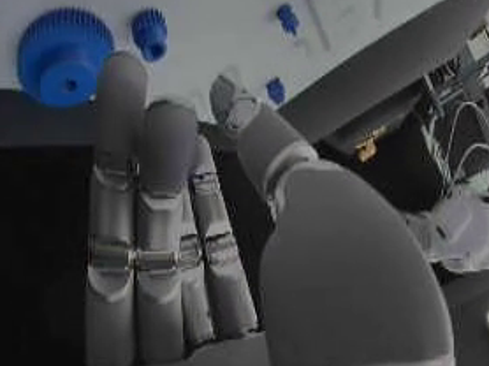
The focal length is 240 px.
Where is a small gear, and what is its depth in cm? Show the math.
Position in the image: (152, 32)
Endpoints: (148, 9), (148, 60)
Apparent span = 60 - 9 = 51 px
Actual span ≈ 2.7 cm
Depth = focal length × actual span / apparent span = 240 × 2.7 / 51 = 12.7 cm
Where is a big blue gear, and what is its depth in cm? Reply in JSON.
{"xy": [67, 57], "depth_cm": 9.3}
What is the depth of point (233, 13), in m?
0.157
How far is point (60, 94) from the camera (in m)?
0.107
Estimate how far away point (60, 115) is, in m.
0.149
